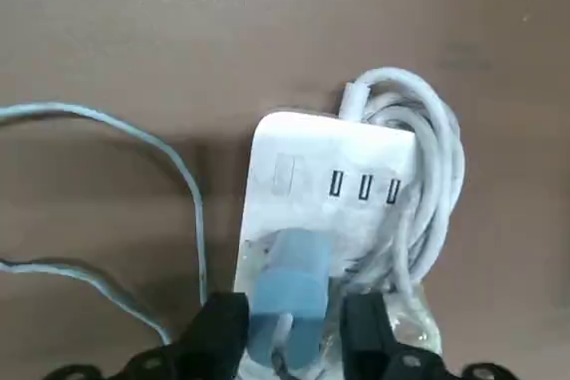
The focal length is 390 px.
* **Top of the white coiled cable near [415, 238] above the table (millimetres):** 66
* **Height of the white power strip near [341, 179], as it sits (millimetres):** 44
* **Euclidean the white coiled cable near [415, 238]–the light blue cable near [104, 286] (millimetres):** 153
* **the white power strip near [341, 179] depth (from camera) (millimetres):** 177
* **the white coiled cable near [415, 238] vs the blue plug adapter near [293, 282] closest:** blue plug adapter
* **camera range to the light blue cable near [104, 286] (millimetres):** 190
